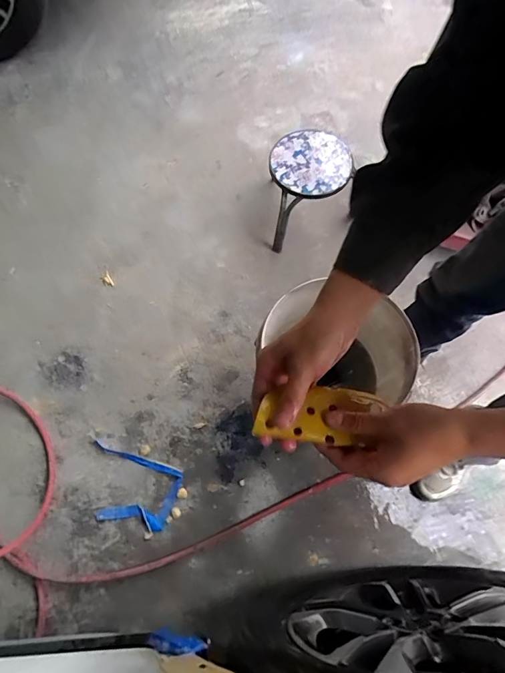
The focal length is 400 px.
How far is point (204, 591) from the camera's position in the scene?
2.985 ft

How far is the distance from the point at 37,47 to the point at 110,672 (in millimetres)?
1656

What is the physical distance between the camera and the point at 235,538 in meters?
0.951

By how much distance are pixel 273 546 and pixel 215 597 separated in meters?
0.169

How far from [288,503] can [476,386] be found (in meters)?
0.589

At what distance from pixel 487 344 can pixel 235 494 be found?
789mm

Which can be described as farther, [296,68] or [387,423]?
[296,68]

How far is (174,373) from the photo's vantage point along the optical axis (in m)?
1.088

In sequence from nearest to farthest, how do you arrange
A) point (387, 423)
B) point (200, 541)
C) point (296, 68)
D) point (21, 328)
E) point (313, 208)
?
point (387, 423) → point (200, 541) → point (21, 328) → point (313, 208) → point (296, 68)

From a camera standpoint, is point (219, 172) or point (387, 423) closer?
point (387, 423)

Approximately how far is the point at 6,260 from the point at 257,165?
0.819 metres

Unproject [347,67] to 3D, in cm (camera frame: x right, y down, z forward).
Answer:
(33.6, -95.8, 142.4)

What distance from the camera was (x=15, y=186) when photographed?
48.02 inches

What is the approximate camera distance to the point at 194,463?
1.009 m

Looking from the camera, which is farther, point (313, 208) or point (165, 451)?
point (313, 208)

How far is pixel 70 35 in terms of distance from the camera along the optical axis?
1.304 m

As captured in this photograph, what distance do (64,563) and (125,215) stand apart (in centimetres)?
93.4

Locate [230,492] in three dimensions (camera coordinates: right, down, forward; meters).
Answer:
(-0.055, 0.385, 0.989)

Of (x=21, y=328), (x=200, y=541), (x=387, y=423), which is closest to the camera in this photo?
(x=387, y=423)

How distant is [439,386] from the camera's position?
108.9 centimetres

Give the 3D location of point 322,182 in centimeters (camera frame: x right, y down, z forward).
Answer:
(18.2, -40.1, 104.3)

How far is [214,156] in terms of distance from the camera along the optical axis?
1.303 m

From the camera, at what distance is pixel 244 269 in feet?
3.924
